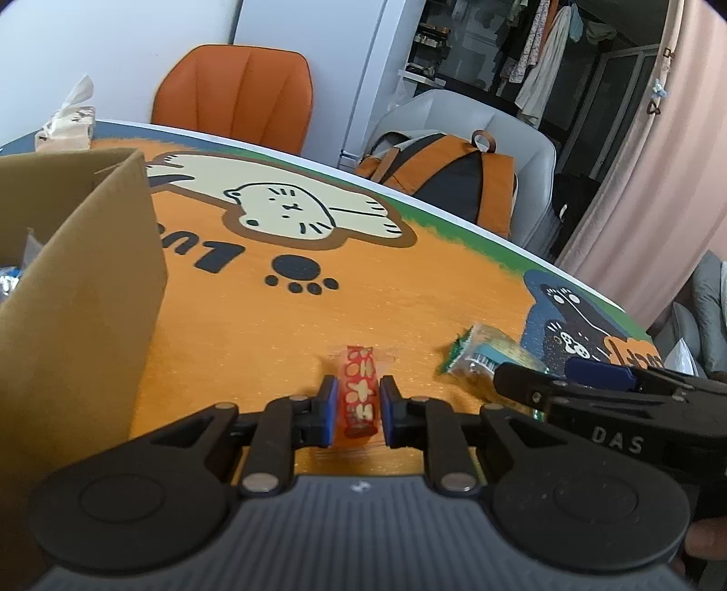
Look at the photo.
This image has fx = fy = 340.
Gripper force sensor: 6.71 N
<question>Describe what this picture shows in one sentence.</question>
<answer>A black gripper points at a small red patterned packet on a table covered with an orange cat-print mat, with a cardboard box on the left, another packet on the right and chairs behind.</answer>
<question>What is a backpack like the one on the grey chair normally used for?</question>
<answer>It is used for carrying belongings on a person's back.</answer>
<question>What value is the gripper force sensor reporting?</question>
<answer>6.71 N</answer>
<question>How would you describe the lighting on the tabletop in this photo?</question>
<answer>Bright and even</answer>
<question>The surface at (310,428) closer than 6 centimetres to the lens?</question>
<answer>No.</answer>
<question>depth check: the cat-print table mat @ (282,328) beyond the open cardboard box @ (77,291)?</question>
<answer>Yes.</answer>
